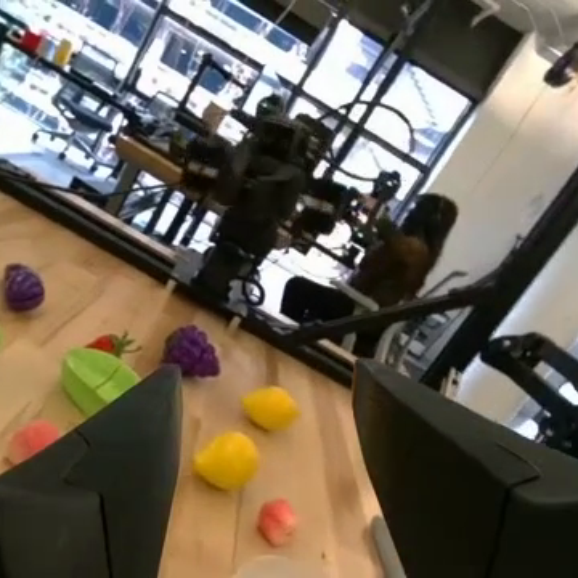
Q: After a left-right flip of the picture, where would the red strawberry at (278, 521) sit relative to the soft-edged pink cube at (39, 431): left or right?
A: Left
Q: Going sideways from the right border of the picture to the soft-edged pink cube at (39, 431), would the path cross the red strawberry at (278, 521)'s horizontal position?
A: Yes
